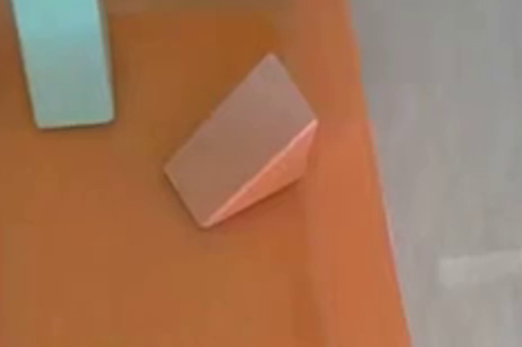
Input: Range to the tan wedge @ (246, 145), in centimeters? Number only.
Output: 24.5
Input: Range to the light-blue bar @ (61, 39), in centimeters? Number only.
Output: 25.1
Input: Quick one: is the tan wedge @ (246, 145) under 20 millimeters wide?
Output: no
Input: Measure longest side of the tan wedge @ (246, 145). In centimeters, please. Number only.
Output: 5.4
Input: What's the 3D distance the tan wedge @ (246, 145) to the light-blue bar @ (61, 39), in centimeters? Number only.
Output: 7.4
